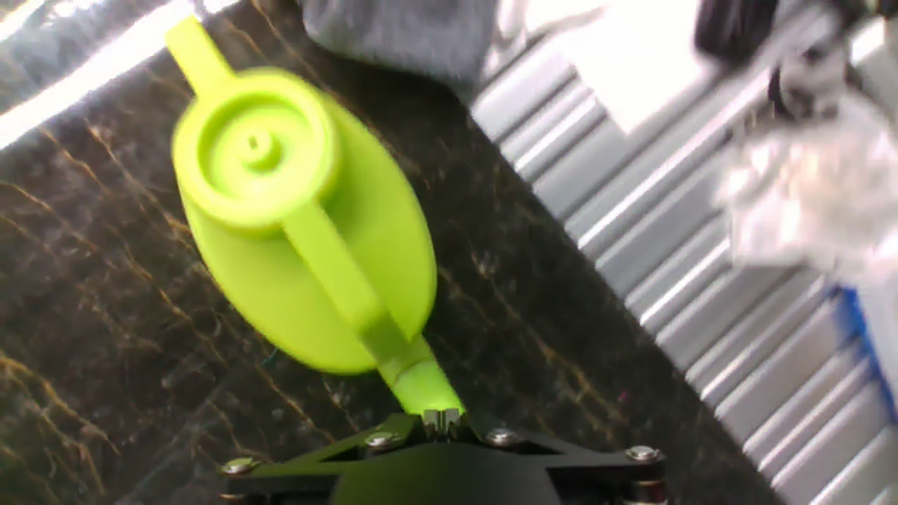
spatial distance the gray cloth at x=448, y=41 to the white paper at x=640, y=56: 6.5in
